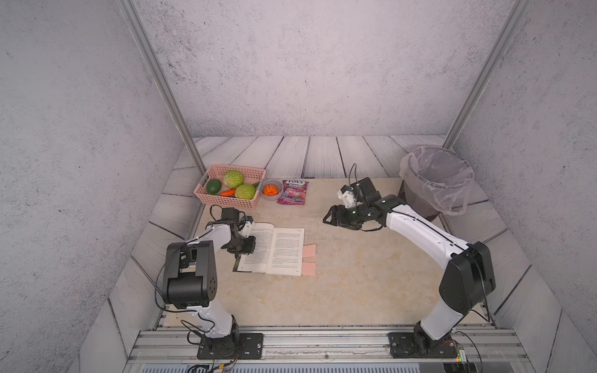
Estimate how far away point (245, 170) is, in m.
1.193
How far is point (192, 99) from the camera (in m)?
0.947
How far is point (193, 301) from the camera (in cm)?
48.2
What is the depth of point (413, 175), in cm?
89.4
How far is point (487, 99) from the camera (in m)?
0.873
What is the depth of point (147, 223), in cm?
80.8
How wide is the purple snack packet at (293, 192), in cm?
11.7
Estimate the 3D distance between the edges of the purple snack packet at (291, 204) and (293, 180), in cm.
12.5
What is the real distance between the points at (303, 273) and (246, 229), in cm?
28.0
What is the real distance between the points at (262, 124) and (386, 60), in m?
0.546
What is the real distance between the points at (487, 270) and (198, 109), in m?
1.084
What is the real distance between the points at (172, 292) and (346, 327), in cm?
58.7
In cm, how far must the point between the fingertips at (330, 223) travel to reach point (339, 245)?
18.9
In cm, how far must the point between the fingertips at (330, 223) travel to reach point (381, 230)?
20.1
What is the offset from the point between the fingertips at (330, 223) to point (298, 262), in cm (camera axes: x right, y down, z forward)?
-11.4, 16.1, 7.8
